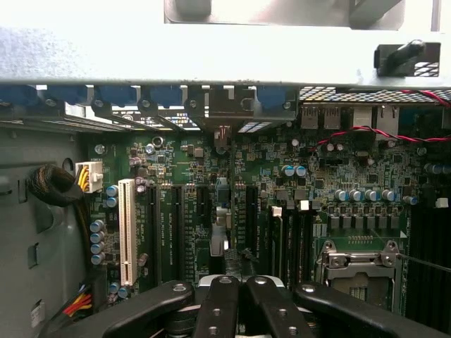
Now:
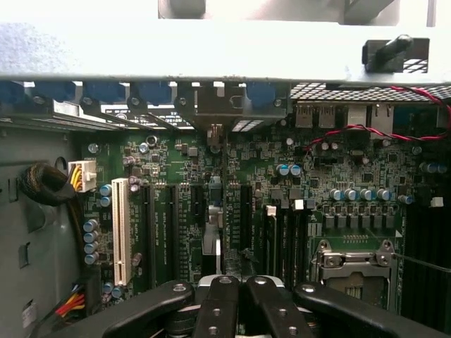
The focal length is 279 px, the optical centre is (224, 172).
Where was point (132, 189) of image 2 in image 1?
[139, 189]
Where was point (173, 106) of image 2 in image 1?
[183, 108]
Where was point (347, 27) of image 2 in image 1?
[359, 31]
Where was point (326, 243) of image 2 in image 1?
[331, 243]
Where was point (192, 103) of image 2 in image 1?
[202, 106]
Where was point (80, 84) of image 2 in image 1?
[91, 87]
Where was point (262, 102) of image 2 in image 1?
[272, 105]
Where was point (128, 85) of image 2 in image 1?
[139, 88]
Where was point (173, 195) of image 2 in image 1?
[179, 196]
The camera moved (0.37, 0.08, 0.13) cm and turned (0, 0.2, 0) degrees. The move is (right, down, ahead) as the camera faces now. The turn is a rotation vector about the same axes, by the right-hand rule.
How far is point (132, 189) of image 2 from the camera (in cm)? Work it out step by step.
Match in image 1: (139, 189)
Lens distortion: small
Corrected for the turn = (139, 189) rotated by (0, -0.2, 0) degrees = (138, 189)
Shift in x = 138 - 132 = 6 px, too small to triangulate
Depth ≈ 22.2 cm
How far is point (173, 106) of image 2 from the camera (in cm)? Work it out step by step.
Match in image 1: (183, 108)
Lens distortion: small
Corrected for the turn = (183, 108) rotated by (0, -0.2, 0) degrees = (182, 108)
Shift in x = 182 - 173 = 9 px, too small to triangulate
Depth ≈ 12.0 cm
